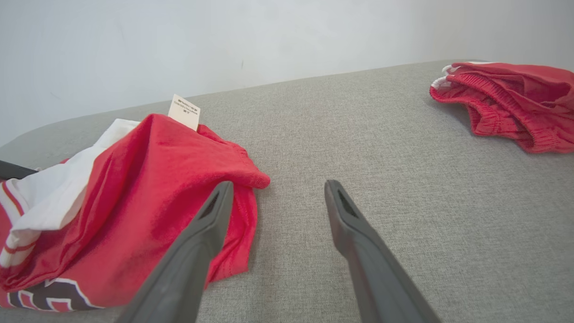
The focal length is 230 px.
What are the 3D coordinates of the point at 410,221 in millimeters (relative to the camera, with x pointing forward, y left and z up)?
(168, -93, -45)

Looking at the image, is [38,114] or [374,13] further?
[38,114]

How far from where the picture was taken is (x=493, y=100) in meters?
0.227

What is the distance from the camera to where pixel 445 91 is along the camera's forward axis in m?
0.267

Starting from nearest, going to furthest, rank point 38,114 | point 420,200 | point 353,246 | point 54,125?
point 353,246, point 420,200, point 54,125, point 38,114

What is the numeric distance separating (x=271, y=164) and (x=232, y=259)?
0.346 feet

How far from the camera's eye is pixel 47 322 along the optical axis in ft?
0.499

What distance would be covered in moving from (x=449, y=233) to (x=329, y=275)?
0.092 m

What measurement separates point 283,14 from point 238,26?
0.355 ft

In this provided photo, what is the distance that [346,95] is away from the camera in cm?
33.2

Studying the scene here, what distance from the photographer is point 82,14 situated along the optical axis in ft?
1.802

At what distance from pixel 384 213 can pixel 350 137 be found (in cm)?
10.0

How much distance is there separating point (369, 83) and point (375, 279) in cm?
34.7

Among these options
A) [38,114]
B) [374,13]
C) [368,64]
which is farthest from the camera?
[38,114]

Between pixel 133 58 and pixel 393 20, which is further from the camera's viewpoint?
pixel 133 58

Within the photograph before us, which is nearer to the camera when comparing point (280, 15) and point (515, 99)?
point (515, 99)

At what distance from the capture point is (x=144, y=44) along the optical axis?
585mm

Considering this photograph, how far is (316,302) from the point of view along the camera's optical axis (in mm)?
139

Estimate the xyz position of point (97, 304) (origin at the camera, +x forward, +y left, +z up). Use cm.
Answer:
(14.0, 12.7, -9.6)

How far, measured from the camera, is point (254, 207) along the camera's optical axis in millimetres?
178

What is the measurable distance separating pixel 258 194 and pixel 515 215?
20.1cm

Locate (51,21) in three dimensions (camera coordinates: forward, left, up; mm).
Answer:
(557, 583, 349)

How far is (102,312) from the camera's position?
0.152 metres
